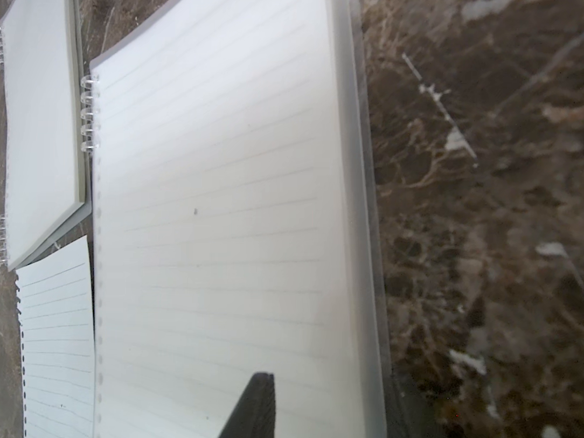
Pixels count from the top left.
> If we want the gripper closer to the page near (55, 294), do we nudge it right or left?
Left.
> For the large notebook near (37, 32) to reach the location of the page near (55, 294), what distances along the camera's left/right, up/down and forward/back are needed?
Right by 5.2 centimetres, then down by 20.1 centimetres, then back by 4.8 centimetres.
